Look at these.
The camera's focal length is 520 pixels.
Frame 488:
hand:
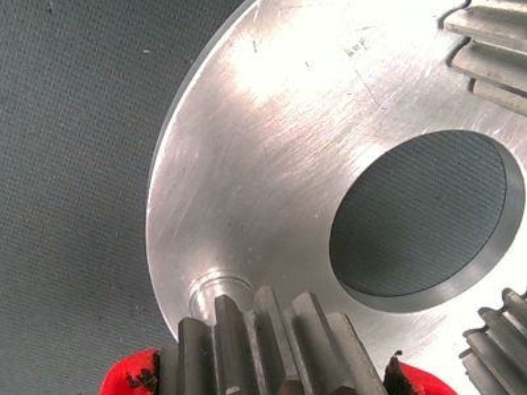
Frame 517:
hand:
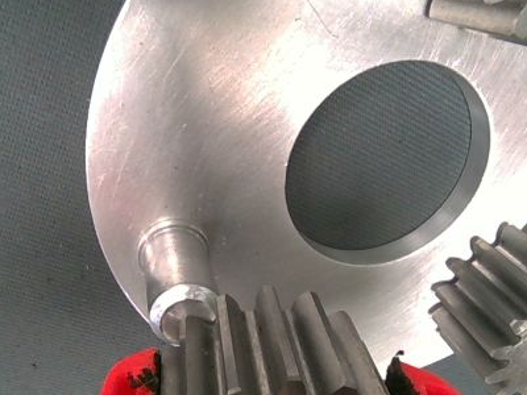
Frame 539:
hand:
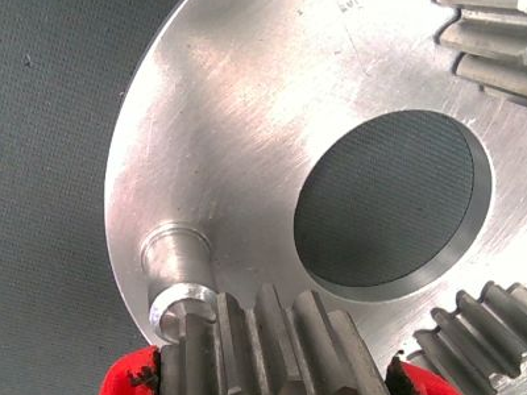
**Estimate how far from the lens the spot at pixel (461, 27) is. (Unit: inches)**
4.3

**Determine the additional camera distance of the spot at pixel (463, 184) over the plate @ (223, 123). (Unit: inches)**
1.2

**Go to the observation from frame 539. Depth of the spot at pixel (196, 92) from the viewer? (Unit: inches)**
4.1

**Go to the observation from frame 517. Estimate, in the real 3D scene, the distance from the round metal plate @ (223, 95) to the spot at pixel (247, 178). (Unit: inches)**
0.8

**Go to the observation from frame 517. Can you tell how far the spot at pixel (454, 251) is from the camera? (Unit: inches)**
5.7

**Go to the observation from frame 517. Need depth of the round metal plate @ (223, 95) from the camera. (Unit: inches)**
4.3

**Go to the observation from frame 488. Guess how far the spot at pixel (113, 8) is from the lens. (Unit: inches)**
4.0

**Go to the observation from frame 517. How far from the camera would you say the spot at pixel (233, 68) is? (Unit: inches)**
4.2

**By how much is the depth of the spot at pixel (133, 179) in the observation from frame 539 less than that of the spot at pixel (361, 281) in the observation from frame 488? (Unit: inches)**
1.2

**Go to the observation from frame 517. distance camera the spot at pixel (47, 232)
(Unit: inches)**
4.6

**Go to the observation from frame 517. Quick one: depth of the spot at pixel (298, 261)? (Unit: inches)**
5.2

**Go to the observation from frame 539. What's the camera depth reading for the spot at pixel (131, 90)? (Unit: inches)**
4.0

